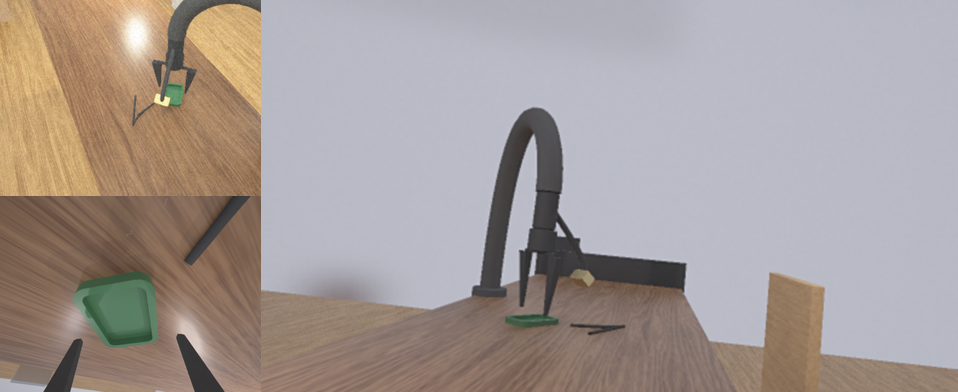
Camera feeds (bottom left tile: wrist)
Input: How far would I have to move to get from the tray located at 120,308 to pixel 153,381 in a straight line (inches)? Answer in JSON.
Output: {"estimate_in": 11.6}
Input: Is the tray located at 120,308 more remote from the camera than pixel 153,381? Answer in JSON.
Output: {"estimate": false}
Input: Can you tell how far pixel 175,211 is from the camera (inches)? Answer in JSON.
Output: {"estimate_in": 2.6}
